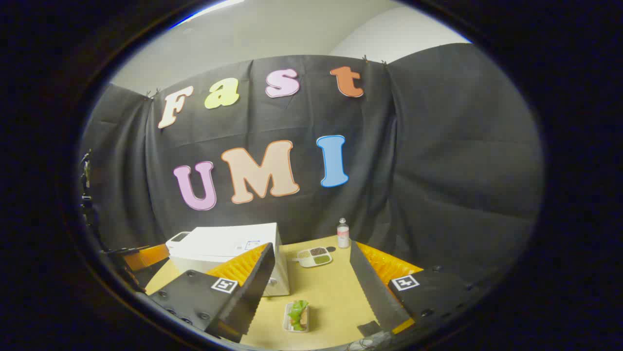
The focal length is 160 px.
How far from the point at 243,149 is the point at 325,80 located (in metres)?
0.65

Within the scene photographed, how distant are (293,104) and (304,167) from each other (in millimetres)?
390

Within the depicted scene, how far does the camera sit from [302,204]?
80.3cm

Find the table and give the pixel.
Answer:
(336,297)

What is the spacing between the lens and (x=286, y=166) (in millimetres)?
751

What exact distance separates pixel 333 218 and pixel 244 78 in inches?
41.44

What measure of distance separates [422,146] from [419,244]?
641mm

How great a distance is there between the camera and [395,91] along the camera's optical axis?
76.3cm

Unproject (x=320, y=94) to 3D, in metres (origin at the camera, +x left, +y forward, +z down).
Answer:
(-0.043, 0.736, -0.528)

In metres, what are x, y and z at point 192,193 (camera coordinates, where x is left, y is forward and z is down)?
(0.669, 0.677, 0.088)

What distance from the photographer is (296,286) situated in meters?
0.48

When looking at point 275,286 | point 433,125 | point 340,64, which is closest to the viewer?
point 275,286

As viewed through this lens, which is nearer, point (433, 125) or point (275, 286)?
point (275, 286)

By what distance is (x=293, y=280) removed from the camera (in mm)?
515

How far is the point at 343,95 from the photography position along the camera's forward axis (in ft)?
2.51

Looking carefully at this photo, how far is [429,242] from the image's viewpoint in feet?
2.02

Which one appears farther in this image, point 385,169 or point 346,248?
point 385,169

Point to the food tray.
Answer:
(297, 317)

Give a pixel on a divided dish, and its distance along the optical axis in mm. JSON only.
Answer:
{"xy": [314, 256], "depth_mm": 665}

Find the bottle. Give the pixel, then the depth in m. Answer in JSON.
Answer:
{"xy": [343, 233], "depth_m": 0.699}

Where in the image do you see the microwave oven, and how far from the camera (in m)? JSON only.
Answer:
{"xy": [229, 246], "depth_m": 0.439}

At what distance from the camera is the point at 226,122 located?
2.166 ft
